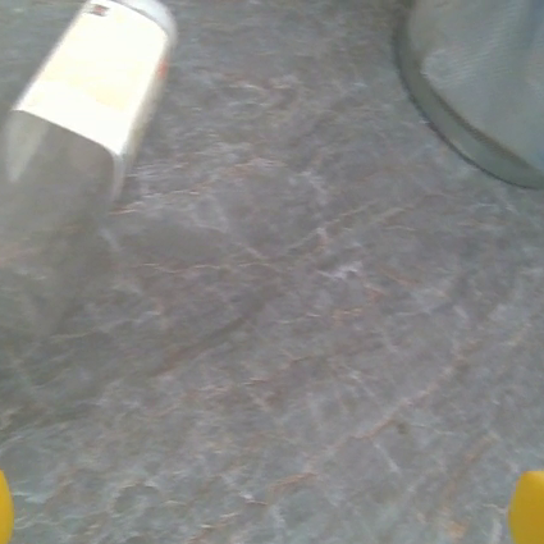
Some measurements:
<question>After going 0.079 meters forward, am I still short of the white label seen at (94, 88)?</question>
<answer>yes</answer>
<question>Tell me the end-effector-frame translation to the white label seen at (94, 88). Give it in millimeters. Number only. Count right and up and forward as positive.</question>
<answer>[-74, 63, 169]</answer>
